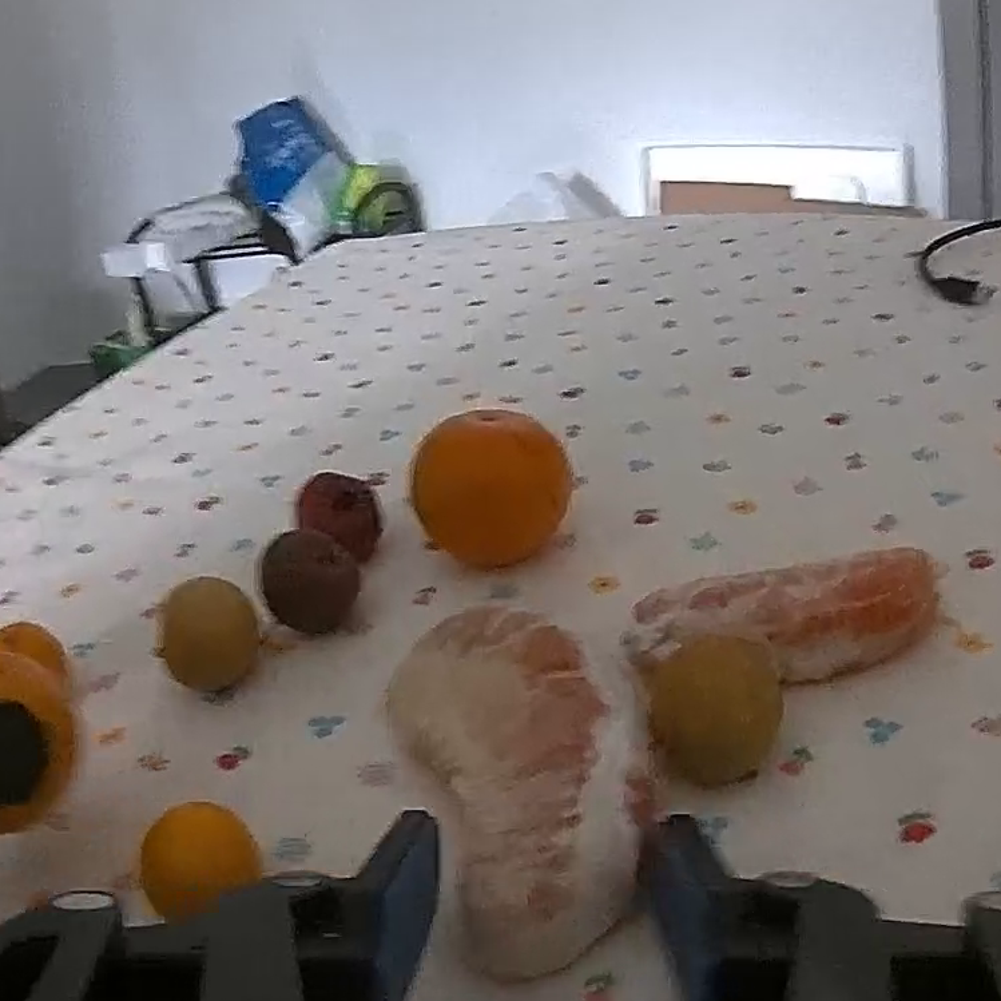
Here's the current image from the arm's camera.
1. Looking at this photo, what's the depth of the peeled segment located at [500, 702]? Measure in centimetres. Just the number.
19.1
2. Ignore everything else; how wide is the peeled segment located at [500, 702]? Measure in centimetres. Just the number.
3.6
